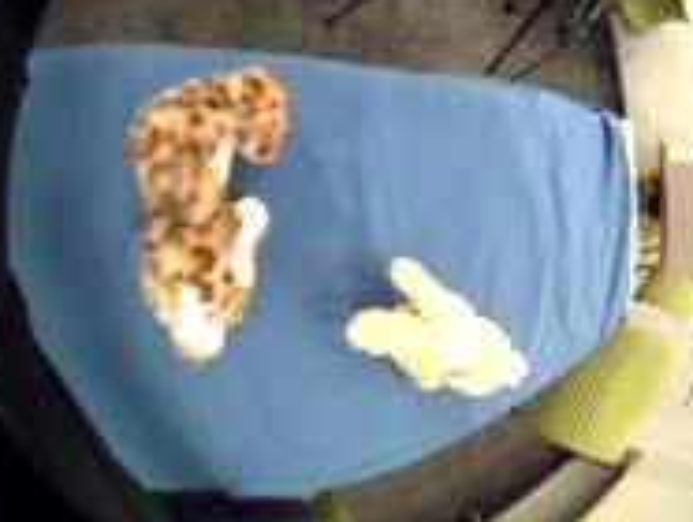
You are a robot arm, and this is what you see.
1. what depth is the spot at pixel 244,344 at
That's 23.4 cm.
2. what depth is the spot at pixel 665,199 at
That's 49.2 cm.
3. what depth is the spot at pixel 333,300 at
That's 24.7 cm.
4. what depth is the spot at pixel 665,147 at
That's 45.0 cm.
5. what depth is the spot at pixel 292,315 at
That's 24.0 cm.
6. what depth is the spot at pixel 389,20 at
That's 81.8 cm.
